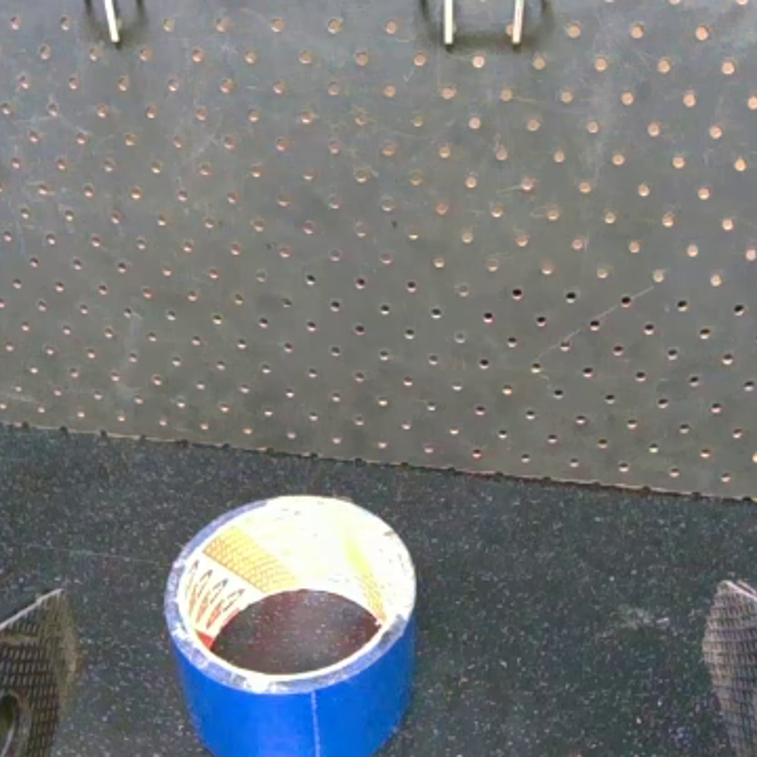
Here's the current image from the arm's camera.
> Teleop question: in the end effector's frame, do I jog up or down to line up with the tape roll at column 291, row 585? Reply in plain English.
You'd move down.
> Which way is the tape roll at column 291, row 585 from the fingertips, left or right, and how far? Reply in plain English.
It's 4.5 centimeters left.
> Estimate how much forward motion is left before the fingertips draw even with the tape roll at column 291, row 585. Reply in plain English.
14.1 centimeters from the fingertips.
